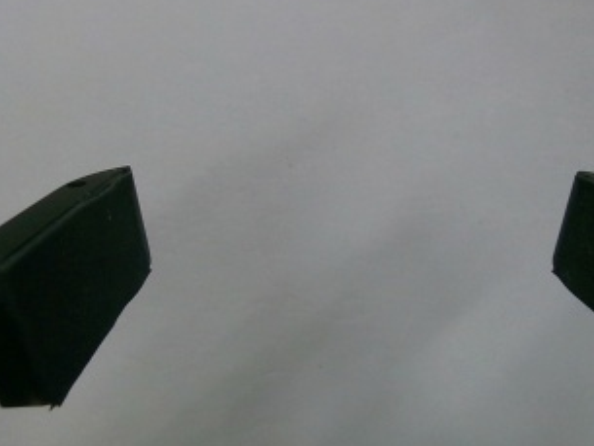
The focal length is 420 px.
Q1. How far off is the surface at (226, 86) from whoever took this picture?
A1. Maybe 218mm.

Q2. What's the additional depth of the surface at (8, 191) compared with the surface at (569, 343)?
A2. by 47mm

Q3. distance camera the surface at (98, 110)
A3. The surface at (98, 110) sits about 216mm away.

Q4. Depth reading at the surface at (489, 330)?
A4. I'd say 153mm.

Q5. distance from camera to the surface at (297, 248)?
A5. The depth is 174mm.

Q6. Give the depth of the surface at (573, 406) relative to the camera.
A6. Depth: 139mm.

